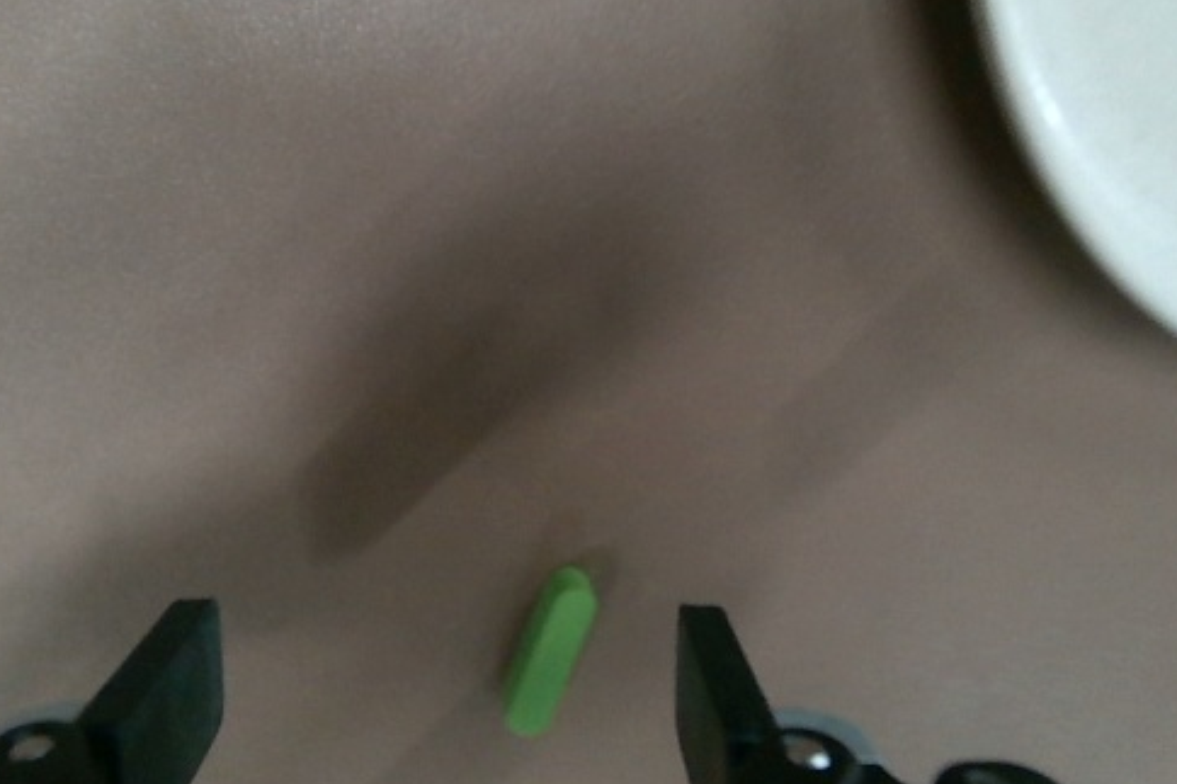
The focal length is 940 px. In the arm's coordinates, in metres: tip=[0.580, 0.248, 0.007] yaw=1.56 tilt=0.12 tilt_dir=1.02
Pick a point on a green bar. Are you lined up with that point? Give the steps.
Green bar: at (552, 649)
Where the gripper would land: (452, 596)
Error right in the picture ≈ 0.018 m
Error up in the picture ≈ -0.009 m
Picture right, in the arm's axes = (cos(yaw), sin(yaw)) = (cos(1.56), sin(1.56)) = (0.011, 1.000)
Picture up, in the arm's axes = (-sin(yaw), cos(yaw)) = (-1.000, 0.011)
Move = error right · picture right + error up · picture up = 0.018 · (0.011, 1.000) + (-0.009) · (-1.000, 0.011) = (0.009, 0.018) m
Target = tip + move = (0.580, 0.248) + (0.009, 0.018) = (0.589, 0.266) m
Length of the move = √(0.009² + 0.018²) = 0.02012 m
Lined up (within 0.02 m)? 0.02012 ≥ 0.02, so no
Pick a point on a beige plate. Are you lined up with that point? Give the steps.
Beige plate: at (1168, 74)
Where the gripper would land: (452, 596)
Error right in the picture ≈ 0.132 m
Error up in the picture ≈ 0.096 m
Picture right, in the arm's axes = (cos(yaw), sin(yaw)) = (cos(1.56), sin(1.56)) = (0.011, 1.000)
Picture up, in the arm's axes = (-sin(yaw), cos(yaw)) = (-1.000, 0.011)
Move = error right · picture right + error up · picture up = 0.132 · (0.011, 1.000) + 0.096 · (-1.000, 0.011) = (-0.095, 0.133) m
Target = tip + move = (0.580, 0.248) + (-0.095, 0.133) = (0.485, 0.381) m
Length of the move = √((-0.095)² + 0.133²) = 0.163 m
Lined up (within 0.02 m)? 0.163 ≥ 0.02, so no
